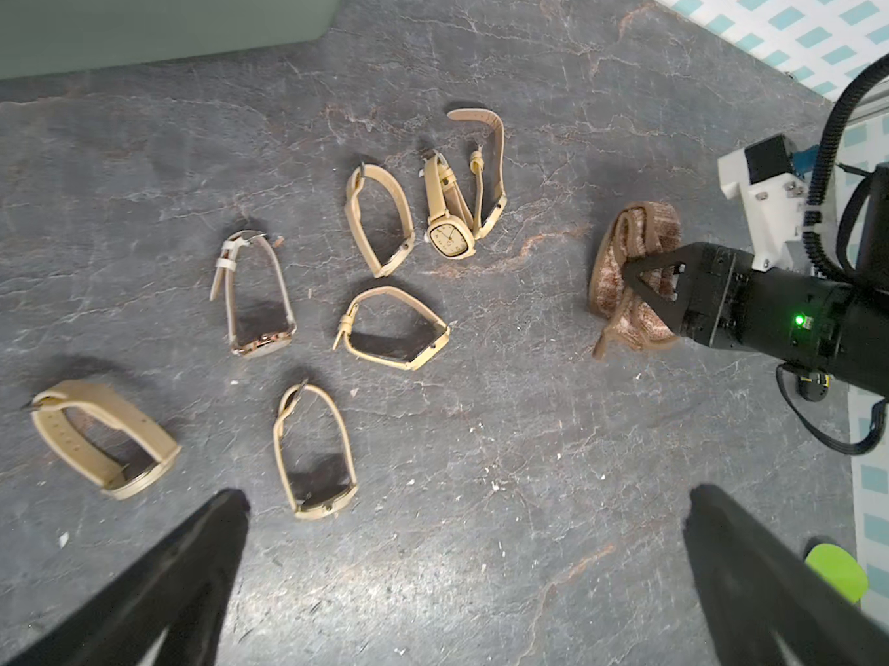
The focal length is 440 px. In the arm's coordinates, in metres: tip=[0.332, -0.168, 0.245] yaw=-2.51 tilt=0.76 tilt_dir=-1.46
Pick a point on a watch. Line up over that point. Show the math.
Watch: at (274, 340)
Where the gripper would land: (320, 404)
Offset right in the image ≈ -0.033 m
Offset up in the image ≈ 0.040 m
Image right, in the arm's axes = (cos(yaw), sin(yaw)) = (cos(-2.51), sin(-2.51)) = (-0.807, -0.590)
Image up, in the arm's axes = (-sin(yaw), cos(yaw)) = (0.590, -0.807)
Move = offset right * image right + offset up * image up = -0.033 * (-0.807, -0.590) + 0.040 * (0.590, -0.807) = (0.050, -0.013) m
Goal = tip + move = (0.332, -0.168) + (0.050, -0.013) = (0.382, -0.181) m
Distance to move = sqrt(0.050^2 + (-0.013)^2) = 0.052 m
Already lined up (within 0.02 m)? 0.052 >= 0.02, so no
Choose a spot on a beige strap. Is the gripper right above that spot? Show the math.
Beige strap: at (90, 398)
Where the gripper would land: (320, 404)
Offset right in the image ≈ -0.121 m
Offset up in the image ≈ 0.011 m
Image right, in the arm's axes = (cos(yaw), sin(yaw)) = (cos(-2.51), sin(-2.51)) = (-0.807, -0.590)
Image up, in the arm's axes = (-sin(yaw), cos(yaw)) = (0.590, -0.807)
Move = offset right * image right + offset up * image up = -0.121 * (-0.807, -0.590) + 0.011 * (0.590, -0.807) = (0.104, 0.063) m
Goal = tip + move = (0.332, -0.168) + (0.104, 0.063) = (0.436, -0.105) m
Distance to move = sqrt(0.104^2 + 0.063^2) = 0.122 m
Lined up (within 0.02 m)? 0.122 >= 0.02, so no
